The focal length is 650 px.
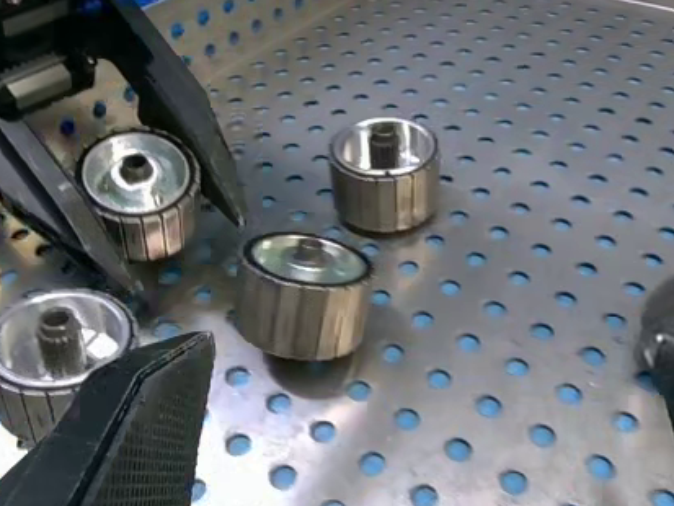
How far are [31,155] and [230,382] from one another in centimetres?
8.0

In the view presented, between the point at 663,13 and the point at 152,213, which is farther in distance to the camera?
the point at 663,13

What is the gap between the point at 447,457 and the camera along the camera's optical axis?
0.511ft

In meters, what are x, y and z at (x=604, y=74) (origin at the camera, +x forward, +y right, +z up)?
(0.284, 0.118, 0.079)

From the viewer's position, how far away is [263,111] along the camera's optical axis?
10.93 inches

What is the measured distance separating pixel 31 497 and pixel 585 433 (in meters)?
0.135

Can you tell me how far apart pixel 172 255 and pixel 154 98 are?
49mm

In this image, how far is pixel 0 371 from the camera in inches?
5.73

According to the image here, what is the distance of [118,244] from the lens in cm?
18.2

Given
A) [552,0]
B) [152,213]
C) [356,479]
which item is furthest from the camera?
[552,0]

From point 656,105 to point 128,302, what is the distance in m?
0.219

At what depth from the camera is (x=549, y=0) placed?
0.345 meters

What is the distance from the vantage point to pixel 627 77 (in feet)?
0.915

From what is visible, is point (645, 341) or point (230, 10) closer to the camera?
point (645, 341)

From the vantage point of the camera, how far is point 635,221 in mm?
211

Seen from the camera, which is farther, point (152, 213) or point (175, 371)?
point (152, 213)

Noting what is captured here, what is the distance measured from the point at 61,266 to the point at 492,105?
0.581ft

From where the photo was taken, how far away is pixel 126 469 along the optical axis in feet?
0.224

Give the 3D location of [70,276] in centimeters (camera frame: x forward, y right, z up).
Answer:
(20.4, -8.4, -0.8)

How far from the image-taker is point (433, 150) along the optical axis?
205 mm

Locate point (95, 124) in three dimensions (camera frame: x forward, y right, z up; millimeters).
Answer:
(257, -95, 50)

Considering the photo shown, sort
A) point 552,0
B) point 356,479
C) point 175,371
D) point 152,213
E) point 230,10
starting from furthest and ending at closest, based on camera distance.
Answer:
point 552,0, point 230,10, point 152,213, point 356,479, point 175,371

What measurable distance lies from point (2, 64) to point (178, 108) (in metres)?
0.048
